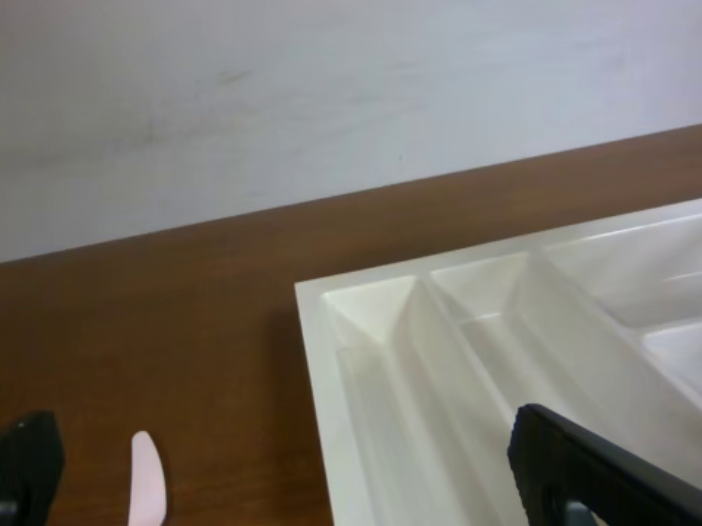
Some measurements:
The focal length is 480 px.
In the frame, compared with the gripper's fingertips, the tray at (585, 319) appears higher.
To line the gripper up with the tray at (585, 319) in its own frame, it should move 7.0 inches to the right and 3.2 inches down.
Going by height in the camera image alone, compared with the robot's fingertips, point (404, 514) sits lower.
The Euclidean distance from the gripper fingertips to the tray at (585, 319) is 10.2 inches.
